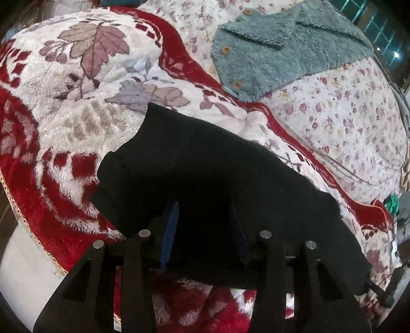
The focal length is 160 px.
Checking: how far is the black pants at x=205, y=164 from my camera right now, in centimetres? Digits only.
14.5
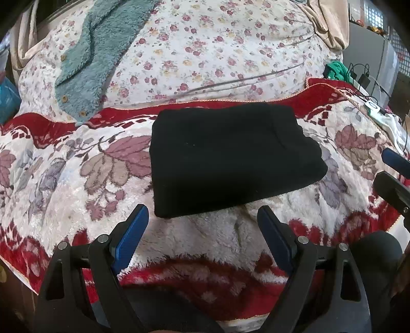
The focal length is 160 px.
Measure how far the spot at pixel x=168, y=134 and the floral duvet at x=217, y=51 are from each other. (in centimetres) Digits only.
40.9
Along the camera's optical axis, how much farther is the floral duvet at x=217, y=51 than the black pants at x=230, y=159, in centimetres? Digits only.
24.5
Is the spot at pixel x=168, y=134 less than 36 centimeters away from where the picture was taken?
Yes.
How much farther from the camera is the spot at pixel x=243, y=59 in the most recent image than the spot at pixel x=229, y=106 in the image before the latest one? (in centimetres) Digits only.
11.8
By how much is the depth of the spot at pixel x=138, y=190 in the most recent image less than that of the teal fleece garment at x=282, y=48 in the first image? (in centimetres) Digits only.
13.8
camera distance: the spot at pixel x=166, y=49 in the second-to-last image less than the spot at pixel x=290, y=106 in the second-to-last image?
Yes.
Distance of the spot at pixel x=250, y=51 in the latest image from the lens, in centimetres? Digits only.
41.8
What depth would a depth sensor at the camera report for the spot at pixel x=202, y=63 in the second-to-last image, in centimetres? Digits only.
39.7
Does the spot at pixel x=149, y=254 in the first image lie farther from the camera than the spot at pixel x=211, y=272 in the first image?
No.
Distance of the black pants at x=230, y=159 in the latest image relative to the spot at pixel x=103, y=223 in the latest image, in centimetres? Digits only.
16.6
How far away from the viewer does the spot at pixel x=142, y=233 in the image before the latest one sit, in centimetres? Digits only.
7.5
